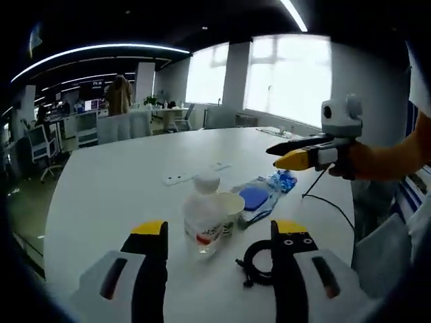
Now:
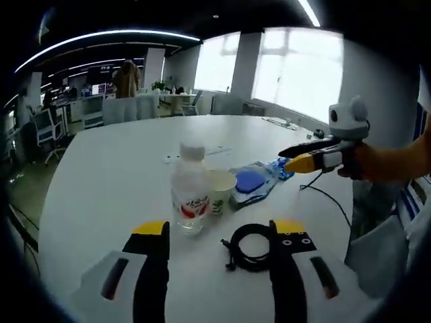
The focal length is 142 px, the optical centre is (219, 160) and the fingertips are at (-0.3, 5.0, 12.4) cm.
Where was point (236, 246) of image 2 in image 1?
[250, 264]
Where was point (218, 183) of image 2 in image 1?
[228, 206]
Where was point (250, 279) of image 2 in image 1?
[266, 294]
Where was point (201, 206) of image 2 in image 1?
[215, 233]
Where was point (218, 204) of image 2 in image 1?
[228, 226]
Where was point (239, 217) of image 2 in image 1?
[248, 235]
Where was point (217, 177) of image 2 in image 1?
[225, 200]
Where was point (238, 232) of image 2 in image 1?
[249, 250]
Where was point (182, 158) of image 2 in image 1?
[195, 190]
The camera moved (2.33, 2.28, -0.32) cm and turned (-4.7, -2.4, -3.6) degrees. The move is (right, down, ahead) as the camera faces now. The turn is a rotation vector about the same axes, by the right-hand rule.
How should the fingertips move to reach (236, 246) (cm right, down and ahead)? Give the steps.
Match in image 1: (250, 264)
Lens distortion: too large to triangulate
Depth by eye ≈ 21.3 cm
Right of the camera ≈ 3.0 cm
Down from the camera ≈ 15.1 cm
From the fingertips = (right, down, depth) - fingertips = (3.0, 15.1, 21.3) - (-0.3, 5.0, 12.4) = (3.3, 10.1, 8.9) cm
Would the fingertips close on that exact spot? no
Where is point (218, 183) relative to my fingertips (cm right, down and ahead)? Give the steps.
Match in image 1: (228, 206)
Lens distortion: too large to triangulate
Depth by eye ≈ 28.1 cm
Right of the camera = (x - centre x) * depth / focal length = (218 - 219) * 28.1 / 142 = -0.2 cm
Down from the camera = (y - centre y) * depth / focal length = (183 - 160) * 28.1 / 142 = 4.6 cm
From the fingertips = (right, down, depth) - fingertips = (-0.2, 4.6, 28.1) - (-0.3, 5.0, 12.4) = (0.1, -0.4, 15.7) cm
Would the fingertips close on that exact spot? no
